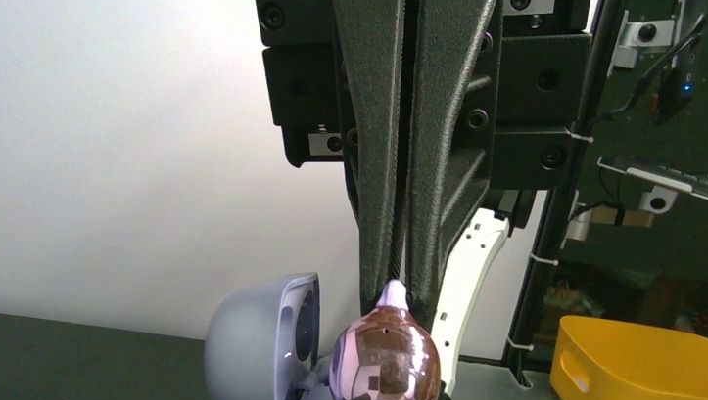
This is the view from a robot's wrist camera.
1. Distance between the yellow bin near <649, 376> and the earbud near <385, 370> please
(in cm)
85.8
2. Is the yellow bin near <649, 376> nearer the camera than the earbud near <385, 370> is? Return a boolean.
False
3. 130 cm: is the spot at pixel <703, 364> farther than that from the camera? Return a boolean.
False
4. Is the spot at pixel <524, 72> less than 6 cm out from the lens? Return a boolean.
False
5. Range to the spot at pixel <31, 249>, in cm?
66.3
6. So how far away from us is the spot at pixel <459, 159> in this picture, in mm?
123
